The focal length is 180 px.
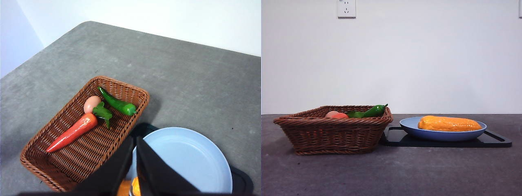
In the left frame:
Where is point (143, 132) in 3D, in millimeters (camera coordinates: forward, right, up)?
(462, 25, -87)

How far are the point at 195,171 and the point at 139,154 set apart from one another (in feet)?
1.11

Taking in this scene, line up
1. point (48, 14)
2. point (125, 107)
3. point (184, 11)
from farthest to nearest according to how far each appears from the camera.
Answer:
point (48, 14)
point (184, 11)
point (125, 107)

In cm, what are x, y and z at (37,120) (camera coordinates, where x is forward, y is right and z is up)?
(55.1, -28.7, -6.8)

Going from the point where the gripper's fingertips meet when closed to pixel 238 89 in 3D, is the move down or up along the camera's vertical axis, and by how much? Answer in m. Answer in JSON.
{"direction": "up", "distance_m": 0.052}

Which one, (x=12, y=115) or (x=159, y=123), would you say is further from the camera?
(x=12, y=115)

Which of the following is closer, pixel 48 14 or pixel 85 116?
pixel 85 116

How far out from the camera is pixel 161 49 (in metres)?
0.69

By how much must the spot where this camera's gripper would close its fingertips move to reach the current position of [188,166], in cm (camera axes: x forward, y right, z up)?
(26.8, 11.5, -11.6)

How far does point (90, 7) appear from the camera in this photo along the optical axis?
0.88 meters

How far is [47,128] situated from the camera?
0.45 m

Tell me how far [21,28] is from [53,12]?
0.682 ft

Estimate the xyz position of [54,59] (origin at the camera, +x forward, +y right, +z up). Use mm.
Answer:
(762, -325, 159)

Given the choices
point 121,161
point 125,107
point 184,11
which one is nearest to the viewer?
point 121,161

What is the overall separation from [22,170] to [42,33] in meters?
1.08

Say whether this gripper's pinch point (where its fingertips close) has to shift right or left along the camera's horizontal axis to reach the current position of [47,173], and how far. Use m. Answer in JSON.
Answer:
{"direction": "left", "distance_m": 0.177}

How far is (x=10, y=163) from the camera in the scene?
46.7 centimetres

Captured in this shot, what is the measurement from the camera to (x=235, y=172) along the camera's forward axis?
14.47 inches

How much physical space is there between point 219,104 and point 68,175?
0.41 m

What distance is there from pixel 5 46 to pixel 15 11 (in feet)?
0.66

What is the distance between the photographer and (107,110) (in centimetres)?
47.3

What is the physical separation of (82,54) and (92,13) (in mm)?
271

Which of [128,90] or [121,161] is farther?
[128,90]

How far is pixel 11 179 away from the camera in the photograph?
1.436ft

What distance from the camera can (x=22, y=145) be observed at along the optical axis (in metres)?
0.50

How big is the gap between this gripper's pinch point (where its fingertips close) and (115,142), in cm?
27.8

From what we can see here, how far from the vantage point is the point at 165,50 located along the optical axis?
2.239 feet
